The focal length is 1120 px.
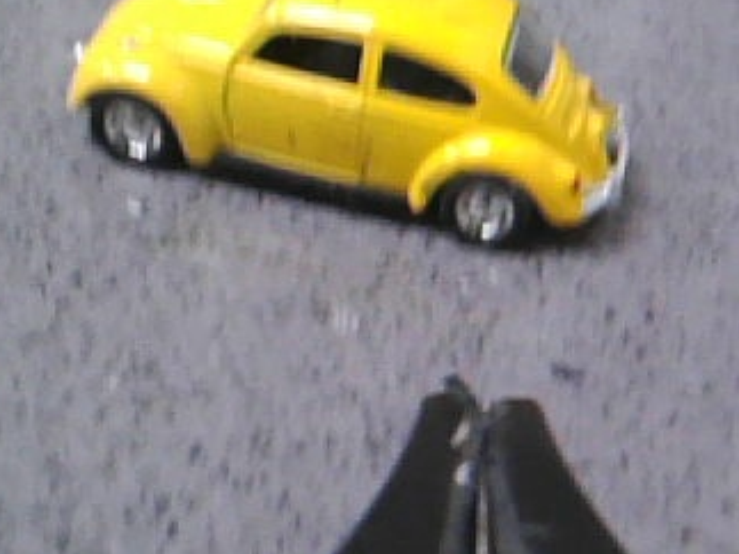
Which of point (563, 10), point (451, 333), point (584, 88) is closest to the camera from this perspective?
point (451, 333)

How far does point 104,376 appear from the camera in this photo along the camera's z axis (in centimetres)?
18.5

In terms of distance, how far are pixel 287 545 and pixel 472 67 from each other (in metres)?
0.089

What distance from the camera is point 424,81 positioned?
203mm

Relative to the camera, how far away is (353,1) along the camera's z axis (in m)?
0.206

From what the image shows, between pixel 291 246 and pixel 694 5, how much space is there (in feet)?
0.516

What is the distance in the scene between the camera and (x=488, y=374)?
19.3 centimetres

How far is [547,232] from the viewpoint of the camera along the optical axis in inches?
8.73

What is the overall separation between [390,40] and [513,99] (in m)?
0.025

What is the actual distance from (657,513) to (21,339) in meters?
0.104

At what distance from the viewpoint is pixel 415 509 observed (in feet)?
0.298

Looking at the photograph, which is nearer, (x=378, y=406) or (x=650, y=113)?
(x=378, y=406)

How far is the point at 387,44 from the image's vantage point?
202 mm

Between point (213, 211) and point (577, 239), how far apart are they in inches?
2.80

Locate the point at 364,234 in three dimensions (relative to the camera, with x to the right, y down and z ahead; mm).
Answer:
(-1, -8, 216)

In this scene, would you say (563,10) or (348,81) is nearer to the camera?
(348,81)

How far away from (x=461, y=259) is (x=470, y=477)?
120mm

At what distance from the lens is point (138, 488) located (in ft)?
0.559

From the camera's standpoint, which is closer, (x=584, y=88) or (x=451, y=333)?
(x=451, y=333)

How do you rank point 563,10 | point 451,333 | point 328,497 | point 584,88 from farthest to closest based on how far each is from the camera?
1. point 563,10
2. point 584,88
3. point 451,333
4. point 328,497

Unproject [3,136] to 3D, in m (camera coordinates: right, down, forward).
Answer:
(-0.071, -0.028, 0.229)

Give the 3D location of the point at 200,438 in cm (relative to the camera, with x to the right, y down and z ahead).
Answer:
(-2.5, 2.4, 17.8)

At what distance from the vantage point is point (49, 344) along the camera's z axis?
190 millimetres
